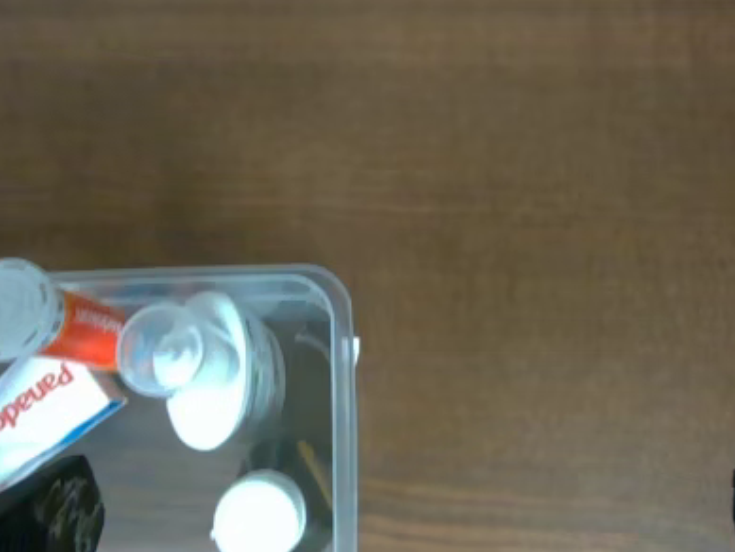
1. Work out which of the surface at (273, 21) and the surface at (605, 498) is closer to the camera.
The surface at (605, 498)
2. i need the depth for the surface at (91, 244)
(in mm) A rough figure will do. Write numbers in words.
Three hundred sixty-four millimetres
3. Estimate how far the surface at (605, 498) lies from the surface at (25, 87) in the physical scene. (in mm) A rough figure will do. Write numbers in words.
Four hundred nineteen millimetres
